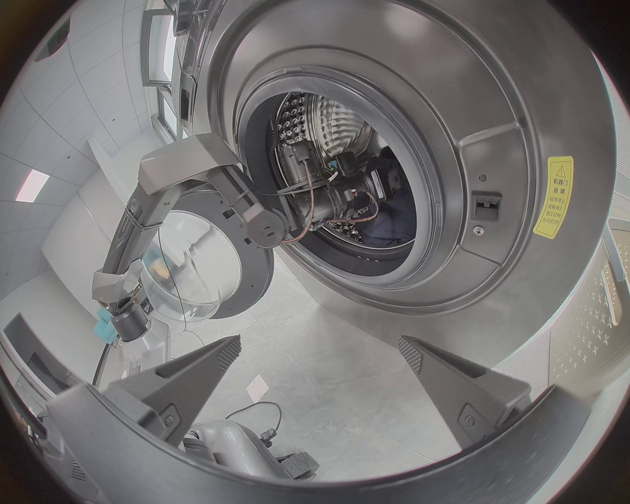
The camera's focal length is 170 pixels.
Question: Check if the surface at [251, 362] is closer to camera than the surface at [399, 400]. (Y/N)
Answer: N

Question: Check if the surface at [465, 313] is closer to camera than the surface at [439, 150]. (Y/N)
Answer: N

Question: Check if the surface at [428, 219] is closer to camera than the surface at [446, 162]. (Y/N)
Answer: N

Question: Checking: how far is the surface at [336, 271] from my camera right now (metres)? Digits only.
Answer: 0.352

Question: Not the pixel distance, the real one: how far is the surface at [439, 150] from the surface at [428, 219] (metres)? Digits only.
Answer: 0.058

